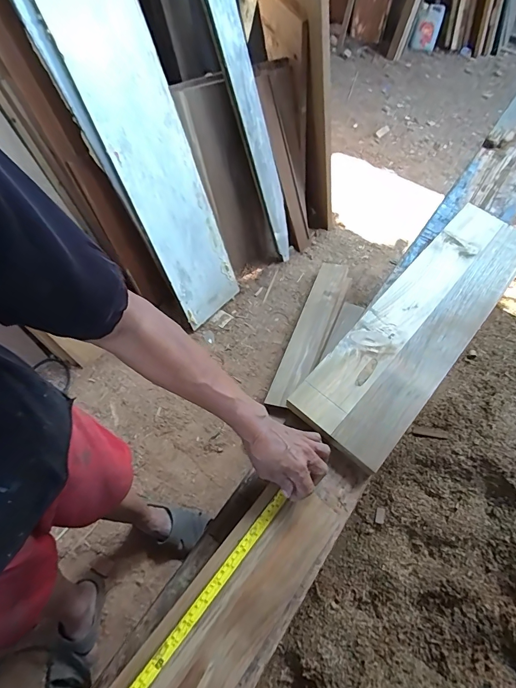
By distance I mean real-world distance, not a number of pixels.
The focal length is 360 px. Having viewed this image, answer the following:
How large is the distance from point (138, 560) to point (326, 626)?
0.60 m

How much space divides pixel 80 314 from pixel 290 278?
1.41 m

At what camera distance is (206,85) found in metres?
1.27

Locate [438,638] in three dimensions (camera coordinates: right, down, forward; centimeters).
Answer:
(42.4, 69.2, 76.7)

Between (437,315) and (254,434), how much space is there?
1.506 ft

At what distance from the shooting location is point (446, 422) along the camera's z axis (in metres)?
0.94

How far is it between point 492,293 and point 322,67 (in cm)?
96.4

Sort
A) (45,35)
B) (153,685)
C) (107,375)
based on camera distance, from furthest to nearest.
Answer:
(107,375) → (45,35) → (153,685)

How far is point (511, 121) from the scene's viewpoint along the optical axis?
1.02 metres

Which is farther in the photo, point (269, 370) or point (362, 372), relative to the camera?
point (269, 370)

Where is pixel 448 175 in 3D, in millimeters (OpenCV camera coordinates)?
(1126, -982, 2081)

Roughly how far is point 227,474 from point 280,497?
0.72 metres

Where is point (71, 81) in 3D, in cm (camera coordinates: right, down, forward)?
(-45.1, -64.1, 97.2)

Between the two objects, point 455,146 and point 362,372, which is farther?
point 455,146

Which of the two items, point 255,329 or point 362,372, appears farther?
point 255,329

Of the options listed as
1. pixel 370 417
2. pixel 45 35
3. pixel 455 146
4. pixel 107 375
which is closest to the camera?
pixel 370 417

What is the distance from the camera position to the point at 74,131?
3.507ft

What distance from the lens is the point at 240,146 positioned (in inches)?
53.51

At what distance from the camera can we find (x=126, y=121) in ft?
3.52

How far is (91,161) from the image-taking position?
3.698 ft

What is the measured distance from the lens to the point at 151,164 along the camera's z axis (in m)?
1.17

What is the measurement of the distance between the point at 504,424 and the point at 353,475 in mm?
563

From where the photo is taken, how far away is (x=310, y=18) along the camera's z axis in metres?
1.14
